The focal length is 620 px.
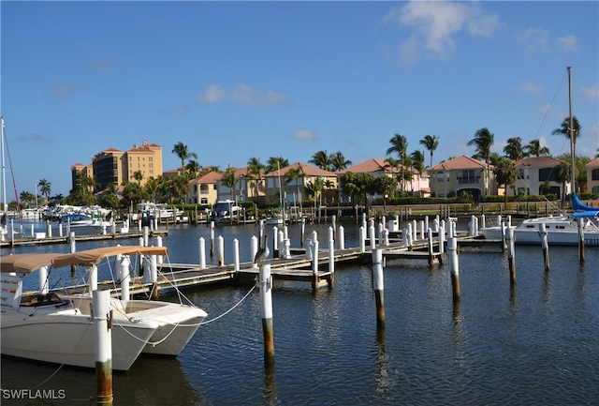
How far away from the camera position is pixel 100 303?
13.6 metres

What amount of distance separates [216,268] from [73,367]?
46.5ft

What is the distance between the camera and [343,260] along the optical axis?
1455 inches

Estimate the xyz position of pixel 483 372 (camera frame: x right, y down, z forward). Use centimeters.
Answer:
(495, 456, 1666)

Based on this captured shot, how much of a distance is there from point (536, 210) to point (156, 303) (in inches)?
2567

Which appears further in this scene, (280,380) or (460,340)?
(460,340)

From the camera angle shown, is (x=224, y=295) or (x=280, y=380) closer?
(x=280, y=380)

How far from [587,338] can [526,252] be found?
25.1m

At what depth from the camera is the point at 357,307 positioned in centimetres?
2512

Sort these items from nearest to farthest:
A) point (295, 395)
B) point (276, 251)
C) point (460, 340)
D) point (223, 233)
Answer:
point (295, 395) → point (460, 340) → point (276, 251) → point (223, 233)

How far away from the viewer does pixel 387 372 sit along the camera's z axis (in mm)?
16797

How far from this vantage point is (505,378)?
16.2 meters

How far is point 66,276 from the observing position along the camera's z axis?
3538 cm

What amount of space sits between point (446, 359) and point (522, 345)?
2.93 metres

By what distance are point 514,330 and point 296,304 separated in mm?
8996

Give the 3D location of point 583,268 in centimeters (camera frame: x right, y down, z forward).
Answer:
(1586, 366, 3456)

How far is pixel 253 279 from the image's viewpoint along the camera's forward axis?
2956 centimetres

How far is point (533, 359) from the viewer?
17656 mm

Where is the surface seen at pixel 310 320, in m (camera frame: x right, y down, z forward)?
(0.40, 4.36, 23.05)

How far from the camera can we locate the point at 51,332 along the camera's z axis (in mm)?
17094

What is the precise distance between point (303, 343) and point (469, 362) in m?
5.22

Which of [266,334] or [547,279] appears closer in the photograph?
[266,334]

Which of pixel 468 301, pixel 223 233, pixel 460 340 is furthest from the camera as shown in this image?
pixel 223 233
